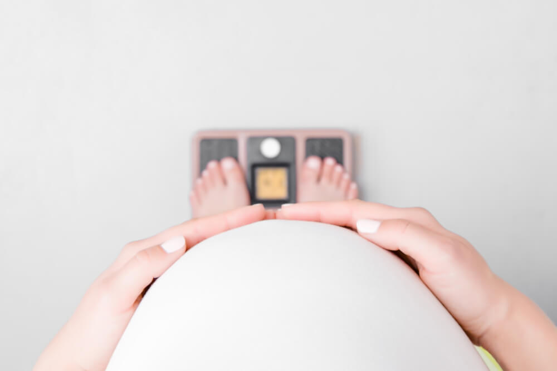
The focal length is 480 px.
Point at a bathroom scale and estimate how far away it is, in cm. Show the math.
Pixel: (270, 157)
Opposite edges: (191, 158), (351, 156)
Span in pixels = sqrt((351 - 191)^2 + (158 - 156)^2) = 160 px
Actual span ≈ 28.5 cm
Distance = focal length * actual span / span in pixels = 480 * 28.5 / 160 = 85.5 cm
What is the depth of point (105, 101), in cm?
87.3
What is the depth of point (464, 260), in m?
0.507
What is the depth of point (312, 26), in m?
0.864
